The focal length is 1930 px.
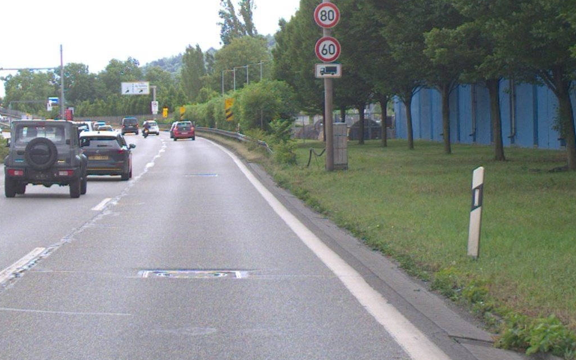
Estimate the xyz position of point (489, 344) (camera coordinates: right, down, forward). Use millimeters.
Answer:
(1472, 1194, 14252)

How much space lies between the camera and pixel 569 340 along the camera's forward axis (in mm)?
12986

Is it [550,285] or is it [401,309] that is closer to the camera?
[401,309]

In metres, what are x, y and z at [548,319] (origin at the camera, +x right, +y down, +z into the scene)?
(2.04, 1.08, 15.28)

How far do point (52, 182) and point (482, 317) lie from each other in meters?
25.6

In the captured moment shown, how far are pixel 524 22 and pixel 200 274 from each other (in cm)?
1970

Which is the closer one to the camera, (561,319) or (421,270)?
(561,319)

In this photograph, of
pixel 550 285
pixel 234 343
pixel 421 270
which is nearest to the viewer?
pixel 234 343

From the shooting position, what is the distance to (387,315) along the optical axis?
16115mm

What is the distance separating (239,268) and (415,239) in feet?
15.1

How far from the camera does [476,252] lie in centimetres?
2228

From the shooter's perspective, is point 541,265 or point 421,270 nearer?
point 541,265

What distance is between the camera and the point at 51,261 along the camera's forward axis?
22.2 metres

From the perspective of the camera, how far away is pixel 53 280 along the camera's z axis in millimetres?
19263

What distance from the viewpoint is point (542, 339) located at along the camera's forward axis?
44.5 feet

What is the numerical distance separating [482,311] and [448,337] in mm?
2597

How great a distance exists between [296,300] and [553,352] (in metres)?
4.66

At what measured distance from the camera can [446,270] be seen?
802 inches

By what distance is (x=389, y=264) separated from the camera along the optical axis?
73.1 ft

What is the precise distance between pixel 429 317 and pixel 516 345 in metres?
2.17

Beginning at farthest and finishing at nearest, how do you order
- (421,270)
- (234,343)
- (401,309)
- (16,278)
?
(421,270), (16,278), (401,309), (234,343)

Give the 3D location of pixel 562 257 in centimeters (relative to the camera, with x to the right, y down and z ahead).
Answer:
(289, 82, 2054)

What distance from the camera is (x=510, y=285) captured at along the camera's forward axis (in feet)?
58.9
